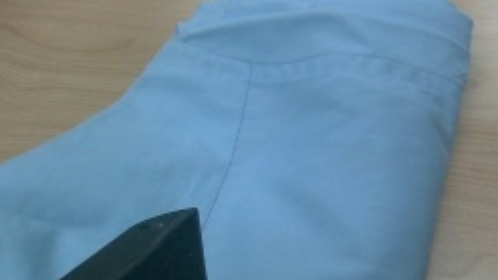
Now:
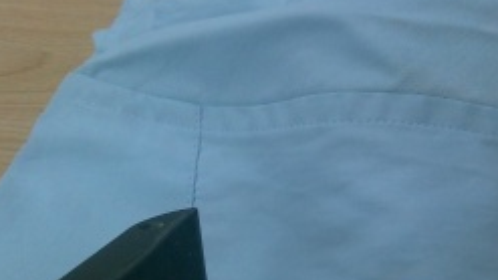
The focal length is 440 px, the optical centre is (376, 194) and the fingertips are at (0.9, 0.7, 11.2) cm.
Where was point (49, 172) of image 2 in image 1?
[151, 97]
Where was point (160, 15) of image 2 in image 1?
[228, 12]
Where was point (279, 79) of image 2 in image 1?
[301, 48]
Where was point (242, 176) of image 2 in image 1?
[274, 105]
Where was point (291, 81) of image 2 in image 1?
[309, 49]
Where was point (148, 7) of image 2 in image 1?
[219, 7]
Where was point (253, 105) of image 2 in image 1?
[284, 64]
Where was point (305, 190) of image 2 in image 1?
[313, 110]
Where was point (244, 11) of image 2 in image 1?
[283, 11]
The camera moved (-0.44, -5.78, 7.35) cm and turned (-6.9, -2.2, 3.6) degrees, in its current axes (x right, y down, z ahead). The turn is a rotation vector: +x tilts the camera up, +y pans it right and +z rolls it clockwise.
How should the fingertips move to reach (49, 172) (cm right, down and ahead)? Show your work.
Match in image 1: (151, 97)
Lens distortion: small
Corrected for the turn = (151, 97) rotated by (6.9, 2.2, -3.6) degrees = (158, 56)
Parallax in y = 56 - 172 = -116 px
Pixels from centre = 56 - 194 = -138 px
Depth = (focal length * move down - pixels from centre * move ahead) / parallax = (440 * (-5.78) - (-138) * 7.35) / (-116) = (-2543.2 - (-1014.3)) / (-116) = -1528.9 / (-116) = 13.2 cm
Right of the camera = (x - centre x) * depth / focal length = (49 - 376) * 13.2 / 440 = -9.8 cm
Down from the camera = (y - centre y) * depth / focal length = (172 - 194) * 13.2 / 440 = -0.7 cm
From the fingertips = (right, down, depth) - fingertips = (-9.8, -0.7, 13.2) - (0.9, 0.7, 11.2) = (-10.7, -1.4, 2.0) cm
Between the fingers? no
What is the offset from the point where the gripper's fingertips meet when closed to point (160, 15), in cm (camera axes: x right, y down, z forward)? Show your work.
Match in image 1: (228, 12)
Lens distortion: small
Corrected for the turn = (228, 12) rotated by (6.9, 2.2, -3.6) degrees = (225, -41)
Parallax in x = 225 - 160 = 65 px
Pixels from centre = 225 - 376 = -151 px
Depth = (focal length * move right - pixels from centre * move ahead) / parallax = (440 * (-0.44) - (-151) * 7.35) / 65 = (-193.6 - (-1109.85)) / 65 = 916.25 / 65 = 14.1 cm
Right of the camera = (x - centre x) * depth / focal length = (160 - 376) * 14.1 / 440 = -6.9 cm
Down from the camera = (y - centre y) * depth / focal length = (15 - 194) * 14.1 / 440 = -5.7 cm
From the fingertips = (right, down, depth) - fingertips = (-6.9, -5.7, 14.1) - (0.9, 0.7, 11.2) = (-7.8, -6.4, 2.9) cm
Between the fingers? no
